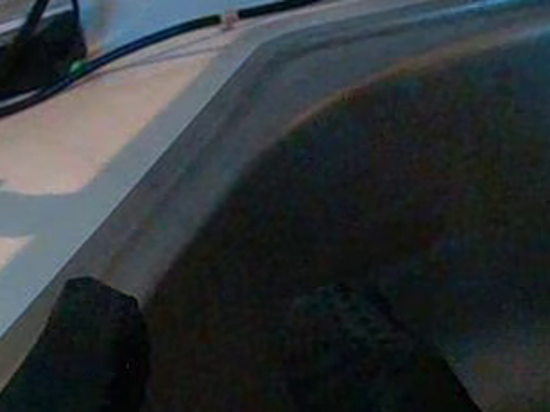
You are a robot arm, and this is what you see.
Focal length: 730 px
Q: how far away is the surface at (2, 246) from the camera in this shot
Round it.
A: 26 cm
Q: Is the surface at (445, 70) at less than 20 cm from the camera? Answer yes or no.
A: no
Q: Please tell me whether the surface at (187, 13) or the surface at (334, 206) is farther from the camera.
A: the surface at (187, 13)
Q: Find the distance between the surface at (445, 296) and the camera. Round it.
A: 33 cm
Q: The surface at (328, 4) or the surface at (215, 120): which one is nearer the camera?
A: the surface at (215, 120)
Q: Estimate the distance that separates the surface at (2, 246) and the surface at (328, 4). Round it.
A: 23 cm
